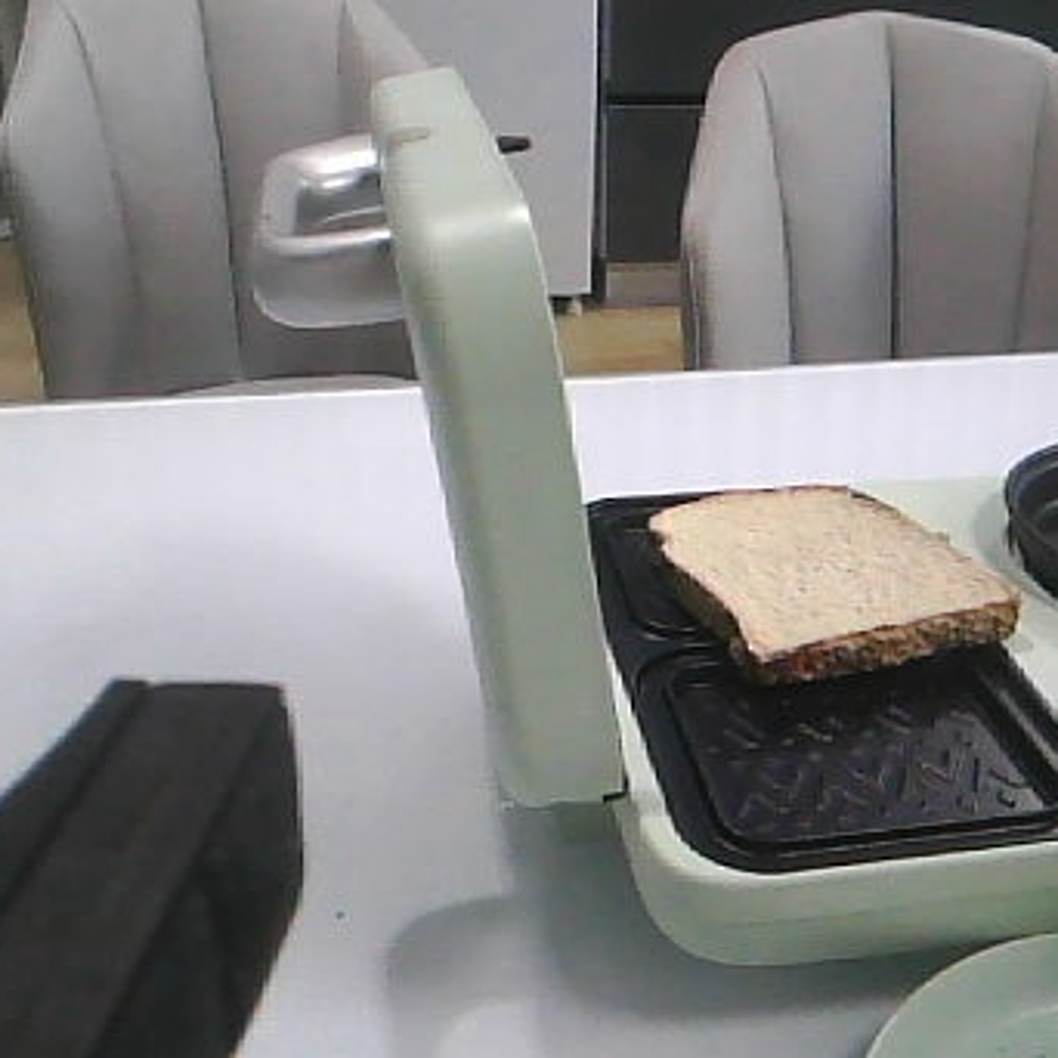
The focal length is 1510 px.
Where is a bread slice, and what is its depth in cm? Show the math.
Position in the image: (818, 583)
Endpoints: (684, 600), (962, 553)
Span in pixels = √((962 − 684)² + (600 − 553)²) = 282 px
True span ≈ 10.7 cm
Distance from the camera = focal length × true span / span in pixels = 1510 × 10.7 / 282 = 57.3 cm
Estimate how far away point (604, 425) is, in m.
0.873
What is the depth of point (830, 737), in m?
0.487
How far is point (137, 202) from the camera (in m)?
1.607
